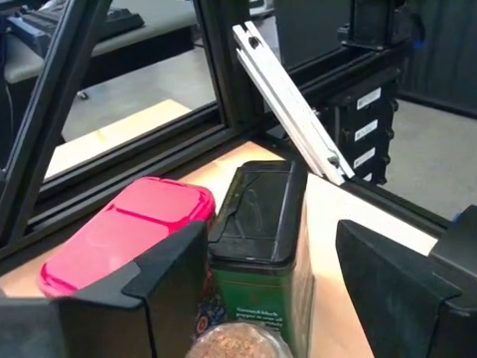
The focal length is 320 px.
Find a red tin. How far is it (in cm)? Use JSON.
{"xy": [124, 239], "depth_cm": 12.6}
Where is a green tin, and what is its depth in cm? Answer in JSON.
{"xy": [259, 244], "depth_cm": 10.8}
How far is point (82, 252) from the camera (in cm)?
12.4
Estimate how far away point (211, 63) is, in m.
0.28
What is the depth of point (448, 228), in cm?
19.2
